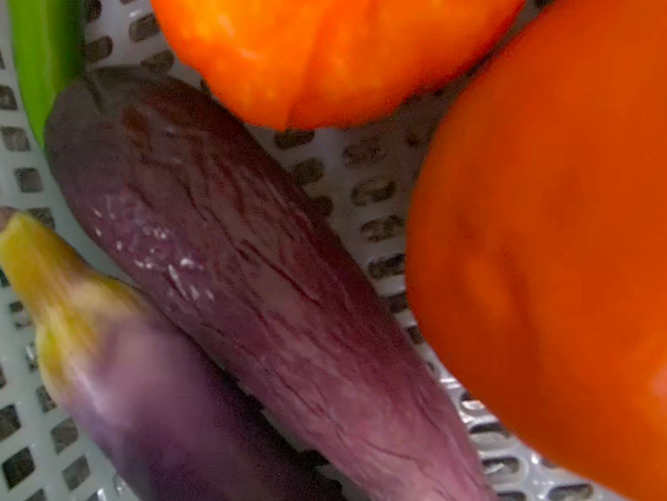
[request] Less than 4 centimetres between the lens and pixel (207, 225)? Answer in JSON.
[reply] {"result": false}
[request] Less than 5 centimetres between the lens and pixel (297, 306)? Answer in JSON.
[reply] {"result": false}
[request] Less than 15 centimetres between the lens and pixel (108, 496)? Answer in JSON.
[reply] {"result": true}
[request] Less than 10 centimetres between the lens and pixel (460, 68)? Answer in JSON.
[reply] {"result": true}
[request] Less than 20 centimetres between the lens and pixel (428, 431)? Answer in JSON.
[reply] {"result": true}
